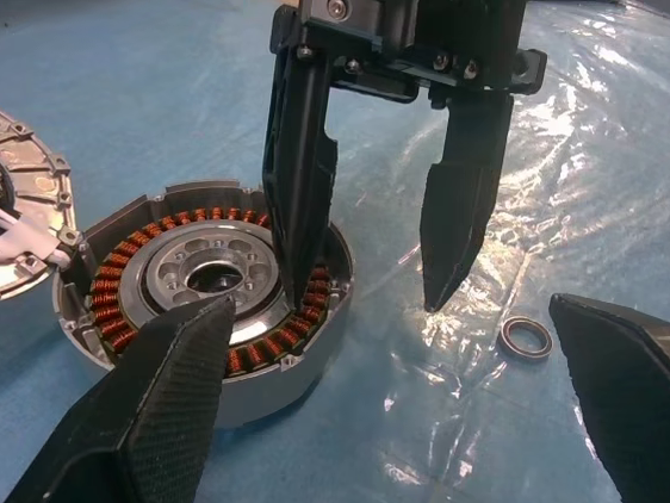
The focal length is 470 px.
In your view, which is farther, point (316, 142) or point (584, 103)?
point (584, 103)

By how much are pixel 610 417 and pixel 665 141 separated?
14.18 inches

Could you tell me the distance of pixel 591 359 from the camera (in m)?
0.086

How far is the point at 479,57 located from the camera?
0.129 m

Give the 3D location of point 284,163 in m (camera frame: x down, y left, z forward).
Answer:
(-0.024, 0.014, 0.130)

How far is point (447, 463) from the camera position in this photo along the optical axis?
15.3cm

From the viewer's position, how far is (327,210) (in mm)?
141

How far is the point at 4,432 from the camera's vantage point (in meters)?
0.148

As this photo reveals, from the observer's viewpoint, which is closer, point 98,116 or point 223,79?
point 98,116

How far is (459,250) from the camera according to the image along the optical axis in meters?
0.151

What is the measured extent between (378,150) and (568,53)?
305 millimetres

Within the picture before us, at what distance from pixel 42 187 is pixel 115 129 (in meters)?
0.159

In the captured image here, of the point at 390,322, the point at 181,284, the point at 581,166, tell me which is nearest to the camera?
the point at 181,284

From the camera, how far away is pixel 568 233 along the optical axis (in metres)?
0.252

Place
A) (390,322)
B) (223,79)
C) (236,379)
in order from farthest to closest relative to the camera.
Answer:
(223,79), (390,322), (236,379)

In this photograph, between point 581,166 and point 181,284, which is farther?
point 581,166

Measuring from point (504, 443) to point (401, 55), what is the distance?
0.131 meters

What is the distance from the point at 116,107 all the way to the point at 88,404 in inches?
12.09

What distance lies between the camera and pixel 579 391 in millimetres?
91

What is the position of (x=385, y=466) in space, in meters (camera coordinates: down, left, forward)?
(0.070, -0.017, 0.150)

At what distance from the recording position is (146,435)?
6.2 cm

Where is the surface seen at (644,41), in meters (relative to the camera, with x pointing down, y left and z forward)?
(-0.243, -0.356, 0.537)
